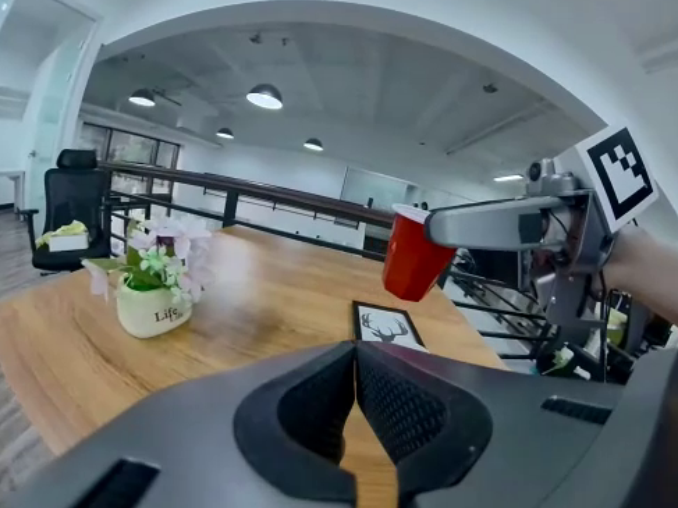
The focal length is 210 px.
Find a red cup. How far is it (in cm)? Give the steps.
Position in the image: (416, 256)
Opposite edges: (389, 249), (451, 259)
Size in pixels = √((451 - 389)² + (259 - 249)²) = 63 px
Physical size ≈ 5.2 cm
Distance from the camera = focal length · physical size / size in pixels = 210 · 5.2 / 63 = 17.3 cm
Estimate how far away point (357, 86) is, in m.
3.823
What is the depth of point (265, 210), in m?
6.186
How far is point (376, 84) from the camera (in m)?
3.595
